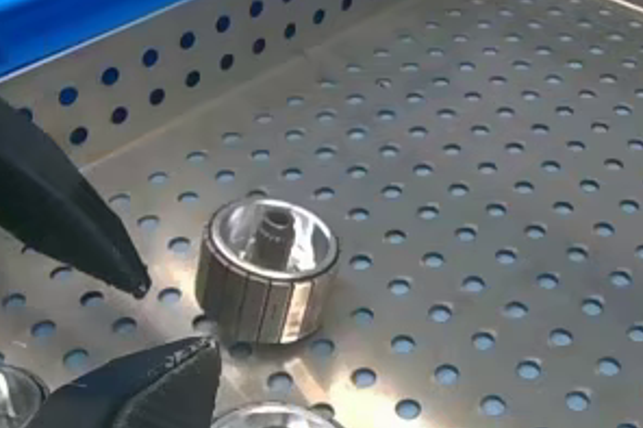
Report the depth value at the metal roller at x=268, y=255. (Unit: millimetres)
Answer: 239 millimetres.
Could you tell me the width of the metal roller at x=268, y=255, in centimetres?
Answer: 3.6 centimetres.
